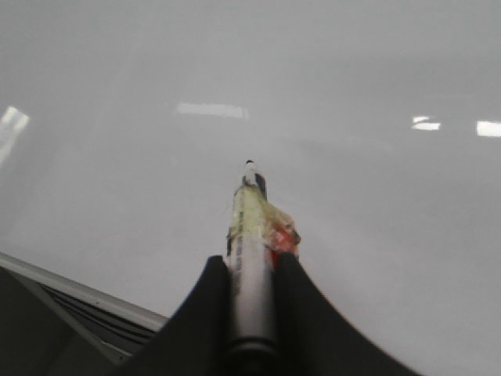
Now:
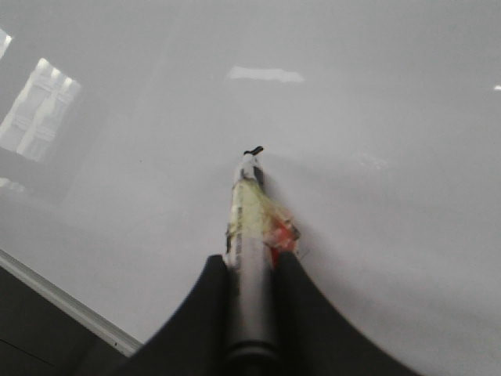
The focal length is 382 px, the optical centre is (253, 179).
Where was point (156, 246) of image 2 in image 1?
[137, 221]
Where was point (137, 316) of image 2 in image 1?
[122, 276]
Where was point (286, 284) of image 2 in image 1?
on the gripper
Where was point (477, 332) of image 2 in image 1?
[321, 241]
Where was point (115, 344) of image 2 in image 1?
[103, 303]
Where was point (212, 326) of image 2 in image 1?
on the gripper
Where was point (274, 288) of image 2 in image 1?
on the gripper
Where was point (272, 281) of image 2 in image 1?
on the gripper
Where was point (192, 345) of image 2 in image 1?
on the gripper
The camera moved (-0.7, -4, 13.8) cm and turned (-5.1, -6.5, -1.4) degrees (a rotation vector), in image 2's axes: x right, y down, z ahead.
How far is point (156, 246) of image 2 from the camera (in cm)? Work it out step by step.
Match in image 1: (137, 221)
Lens distortion: small
With the camera's turn undone = (137, 221) rotated by (5.1, 6.5, 1.4) degrees = (183, 184)
Disparity in y = 184 - 246 = -62 px
Pixels from centre = 184 - 179 = 5 px
Depth = (focal length · move down - pixels from centre · move ahead) / disparity = (382 · (-4) - 5 · 13.8) / (-62) = (-1528 - 69) / (-62) = -1597 / (-62) = 25.8 cm
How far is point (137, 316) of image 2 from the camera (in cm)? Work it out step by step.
Match in image 1: (122, 276)
Lens distortion: small
With the camera's turn undone = (122, 276) rotated by (5.1, 6.5, 1.4) degrees = (169, 236)
Disparity in y = 236 - 316 = -80 px
Pixels from centre = 236 - 179 = 57 px
Depth = (focal length · move down - pixels from centre · move ahead) / disparity = (382 · (-4) - 57 · 13.8) / (-80) = (-1528 - 786.6) / (-80) = -2314.6 / (-80) = 28.9 cm
